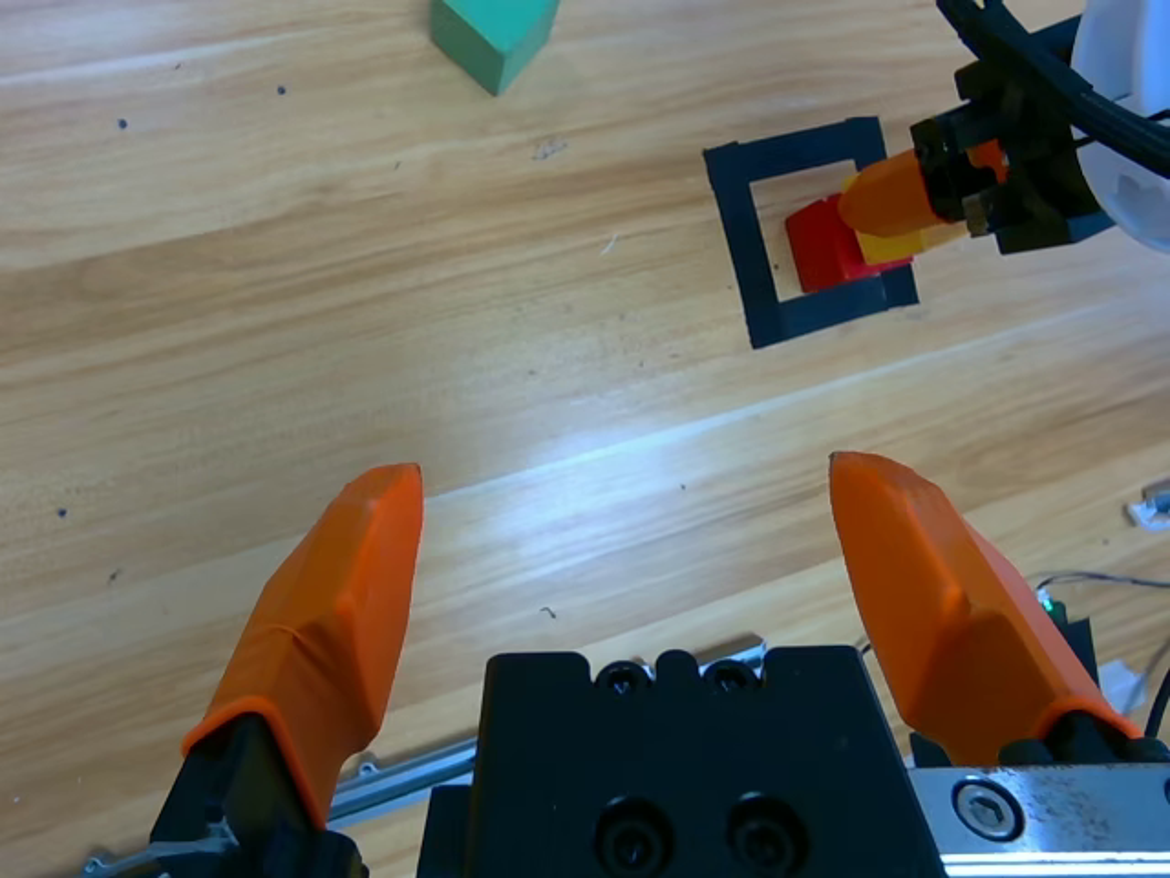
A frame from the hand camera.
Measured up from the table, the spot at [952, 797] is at twenty-eight centimetres.
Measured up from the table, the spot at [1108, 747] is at twenty-eight centimetres.
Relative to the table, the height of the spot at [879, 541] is twenty-four centimetres.
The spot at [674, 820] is twenty-nine centimetres above the table.
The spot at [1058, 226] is fifteen centimetres above the table.
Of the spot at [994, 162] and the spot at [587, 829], the spot at [994, 162] is lower.
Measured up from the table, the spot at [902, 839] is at twenty-nine centimetres.
